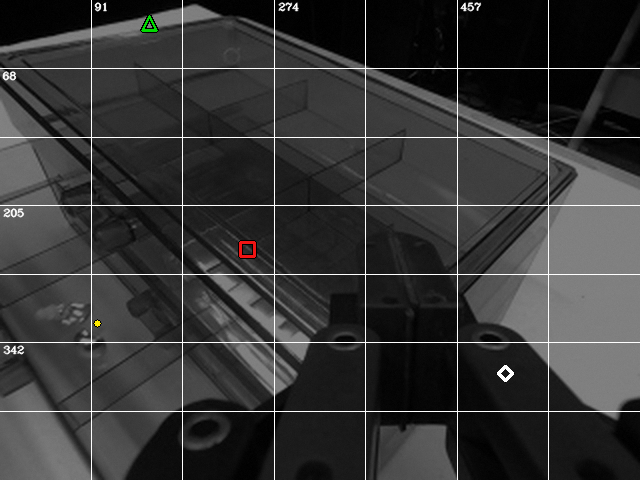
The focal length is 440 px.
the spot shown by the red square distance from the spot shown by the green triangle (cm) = 54
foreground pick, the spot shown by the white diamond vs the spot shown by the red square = spot shown by the white diamond
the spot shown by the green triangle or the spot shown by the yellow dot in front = spot shown by the yellow dot
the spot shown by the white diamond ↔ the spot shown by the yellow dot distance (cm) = 22
